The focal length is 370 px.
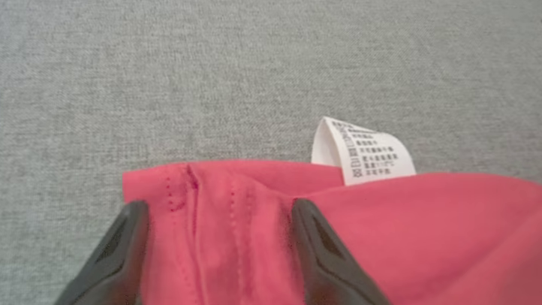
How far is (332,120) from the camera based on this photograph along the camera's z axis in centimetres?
12.8

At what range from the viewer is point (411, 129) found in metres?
0.145

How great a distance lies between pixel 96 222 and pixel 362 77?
0.384 ft

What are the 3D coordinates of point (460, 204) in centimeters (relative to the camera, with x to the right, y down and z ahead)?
(5.8, 1.6, 12.0)

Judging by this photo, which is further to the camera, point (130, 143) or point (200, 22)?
point (200, 22)

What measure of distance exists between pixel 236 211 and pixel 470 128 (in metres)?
0.102

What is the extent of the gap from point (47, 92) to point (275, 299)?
0.345ft

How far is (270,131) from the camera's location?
0.131m

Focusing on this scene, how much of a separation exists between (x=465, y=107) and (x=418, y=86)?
0.020 m

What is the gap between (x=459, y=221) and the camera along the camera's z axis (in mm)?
116

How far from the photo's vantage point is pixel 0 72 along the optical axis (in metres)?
0.125

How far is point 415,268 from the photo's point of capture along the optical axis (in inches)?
4.13

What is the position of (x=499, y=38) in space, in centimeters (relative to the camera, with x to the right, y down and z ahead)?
(11.4, -5.7, 20.3)

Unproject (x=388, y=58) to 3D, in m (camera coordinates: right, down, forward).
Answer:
(0.050, -0.041, 0.172)

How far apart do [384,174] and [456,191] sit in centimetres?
2.3

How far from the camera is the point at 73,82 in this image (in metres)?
0.128

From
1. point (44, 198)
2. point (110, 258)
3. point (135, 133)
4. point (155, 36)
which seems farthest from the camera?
point (155, 36)

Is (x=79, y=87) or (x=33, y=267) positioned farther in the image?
(x=79, y=87)

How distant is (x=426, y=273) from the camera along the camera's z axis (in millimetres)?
105

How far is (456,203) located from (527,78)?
0.323ft

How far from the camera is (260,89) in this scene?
0.143 metres

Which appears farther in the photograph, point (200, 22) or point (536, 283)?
point (200, 22)

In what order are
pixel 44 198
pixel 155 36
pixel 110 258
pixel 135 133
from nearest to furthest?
pixel 110 258 → pixel 44 198 → pixel 135 133 → pixel 155 36
